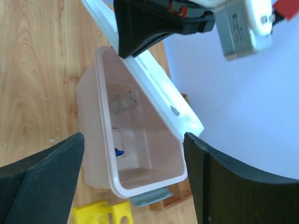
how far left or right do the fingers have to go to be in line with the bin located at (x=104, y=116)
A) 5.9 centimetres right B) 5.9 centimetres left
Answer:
B)
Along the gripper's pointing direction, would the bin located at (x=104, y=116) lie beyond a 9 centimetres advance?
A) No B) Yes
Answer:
B)
